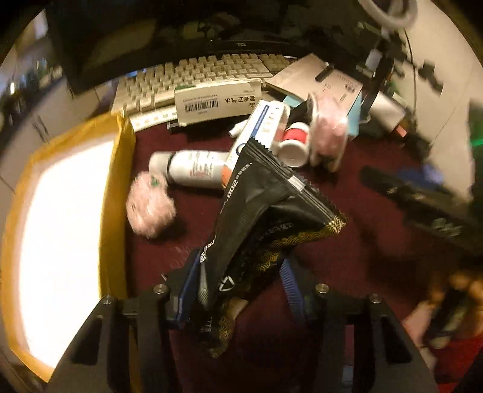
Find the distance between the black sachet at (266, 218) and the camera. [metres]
The camera is 0.09 m from the black sachet at (266, 218).
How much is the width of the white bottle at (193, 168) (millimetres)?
Something like 34 mm.
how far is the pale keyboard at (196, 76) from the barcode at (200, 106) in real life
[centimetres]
I'd say 13 cm.
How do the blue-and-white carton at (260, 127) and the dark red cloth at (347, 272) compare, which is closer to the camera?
The dark red cloth, it seems.
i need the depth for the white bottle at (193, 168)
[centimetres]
It's roughly 16 cm from the lens.
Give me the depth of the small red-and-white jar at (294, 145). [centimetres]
Its depth is about 18 cm.
